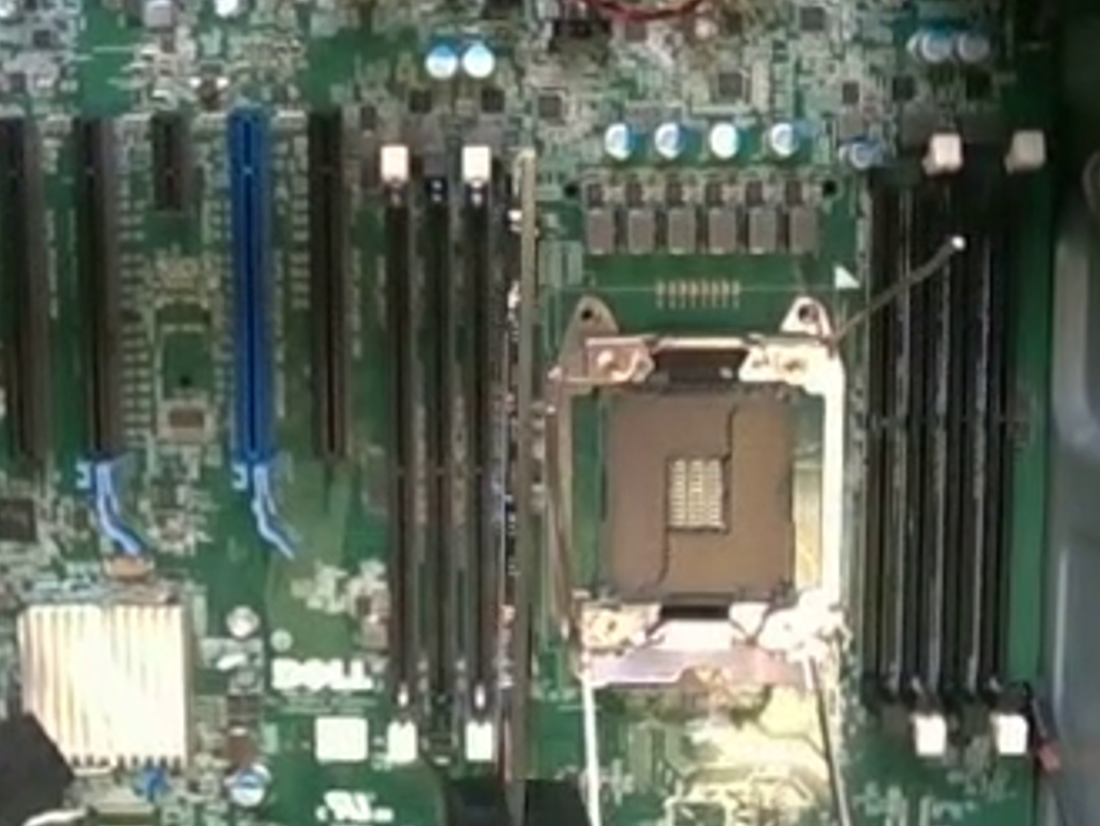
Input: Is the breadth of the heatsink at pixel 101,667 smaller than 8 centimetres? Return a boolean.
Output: true
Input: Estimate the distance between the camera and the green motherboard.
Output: ~34.9 centimetres
